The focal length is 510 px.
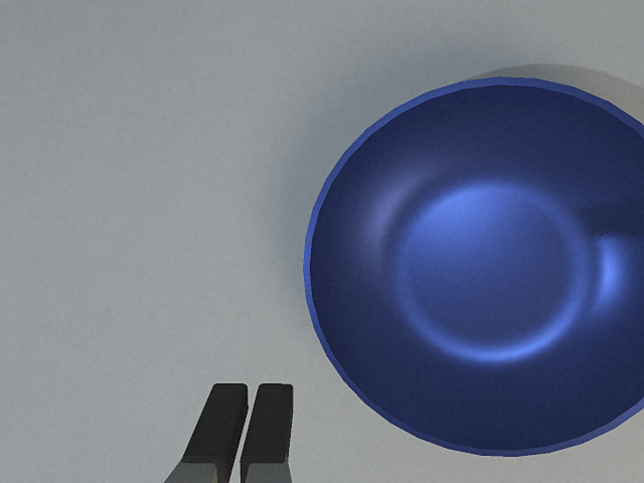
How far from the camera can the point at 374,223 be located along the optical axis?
23.0 centimetres

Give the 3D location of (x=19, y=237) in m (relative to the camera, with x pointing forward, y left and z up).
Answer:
(0.286, 0.171, 0.002)

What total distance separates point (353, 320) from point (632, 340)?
11.5 centimetres

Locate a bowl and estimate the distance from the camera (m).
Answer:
(487, 267), 0.226 m

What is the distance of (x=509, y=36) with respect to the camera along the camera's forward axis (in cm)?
21.4

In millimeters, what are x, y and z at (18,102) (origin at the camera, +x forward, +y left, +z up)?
(273, 164, 75)

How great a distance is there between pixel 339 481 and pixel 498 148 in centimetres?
18.3

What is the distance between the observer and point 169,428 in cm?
28.2

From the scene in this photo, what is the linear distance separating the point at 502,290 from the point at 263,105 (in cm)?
14.1

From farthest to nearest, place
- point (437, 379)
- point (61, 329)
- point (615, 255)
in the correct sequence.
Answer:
point (61, 329) > point (437, 379) > point (615, 255)

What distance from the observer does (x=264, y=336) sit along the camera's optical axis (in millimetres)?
260

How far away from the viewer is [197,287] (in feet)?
0.869

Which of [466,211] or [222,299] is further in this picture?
[222,299]

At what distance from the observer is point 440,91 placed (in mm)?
196

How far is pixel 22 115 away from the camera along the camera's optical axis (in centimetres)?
27.4

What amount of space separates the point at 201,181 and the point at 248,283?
0.057 meters

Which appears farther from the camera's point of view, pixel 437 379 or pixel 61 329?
pixel 61 329

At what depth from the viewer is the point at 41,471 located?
30.7cm
